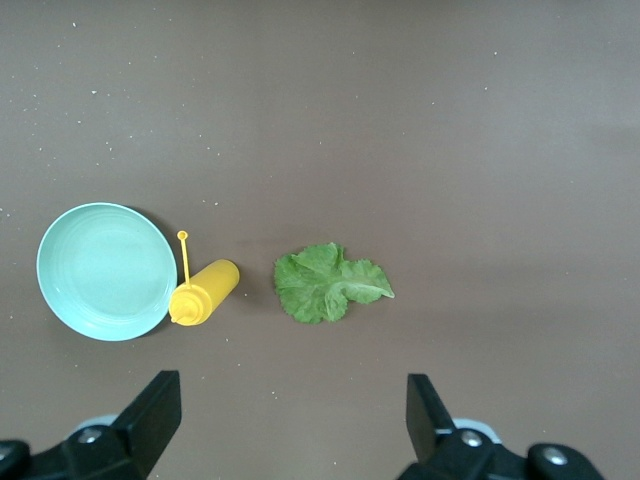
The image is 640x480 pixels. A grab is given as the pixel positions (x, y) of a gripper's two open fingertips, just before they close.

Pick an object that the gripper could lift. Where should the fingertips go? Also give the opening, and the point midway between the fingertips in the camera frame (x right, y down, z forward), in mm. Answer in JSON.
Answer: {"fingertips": [[177, 275], [217, 320]], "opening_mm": 67, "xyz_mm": [-141, 64, 436]}

